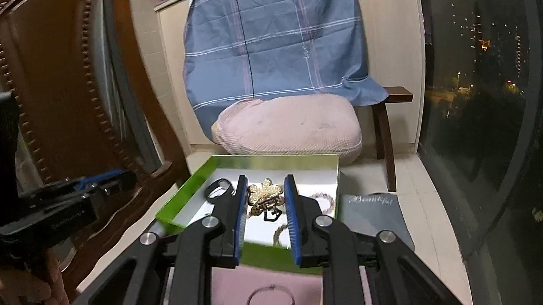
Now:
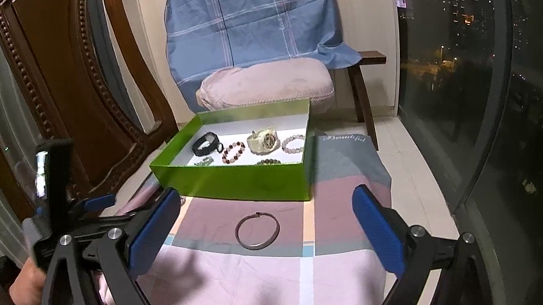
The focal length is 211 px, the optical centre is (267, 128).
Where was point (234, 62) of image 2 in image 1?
[255, 91]
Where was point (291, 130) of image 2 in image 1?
[314, 186]
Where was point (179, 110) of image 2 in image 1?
[194, 132]
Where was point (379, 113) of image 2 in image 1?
[399, 150]
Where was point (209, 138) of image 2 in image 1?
[223, 184]
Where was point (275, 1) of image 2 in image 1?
[300, 27]
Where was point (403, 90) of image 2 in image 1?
[425, 127]
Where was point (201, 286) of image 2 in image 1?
out of view
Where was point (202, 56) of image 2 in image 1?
[221, 81]
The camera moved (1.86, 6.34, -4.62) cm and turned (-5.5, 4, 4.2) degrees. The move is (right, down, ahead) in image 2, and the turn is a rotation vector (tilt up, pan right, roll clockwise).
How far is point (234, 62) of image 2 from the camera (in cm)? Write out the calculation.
In image 1: (255, 91)
Lens distortion: small
Without the rotation = (255, 91) rotated by (5.5, -4, -4.2) degrees = (236, 71)
Parallax in y = 71 - 62 = 9 px, too small to triangulate
Estimated depth ≈ 103.5 cm
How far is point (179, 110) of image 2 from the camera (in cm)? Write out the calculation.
In image 1: (194, 132)
Lens distortion: too large to triangulate
Estimated depth ≈ 146.0 cm
